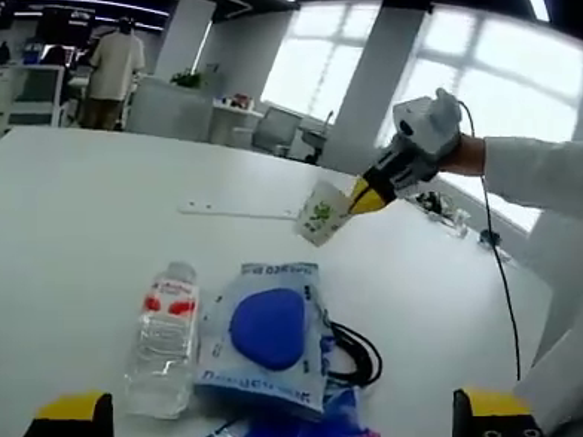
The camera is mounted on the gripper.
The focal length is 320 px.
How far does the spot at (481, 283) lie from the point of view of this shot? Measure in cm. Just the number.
82.3
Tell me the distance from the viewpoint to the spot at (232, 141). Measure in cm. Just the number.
335.4
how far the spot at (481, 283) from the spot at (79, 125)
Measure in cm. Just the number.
311.2
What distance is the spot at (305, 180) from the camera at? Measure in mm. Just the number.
1103
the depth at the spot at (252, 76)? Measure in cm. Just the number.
494.0
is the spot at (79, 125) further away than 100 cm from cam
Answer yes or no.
yes
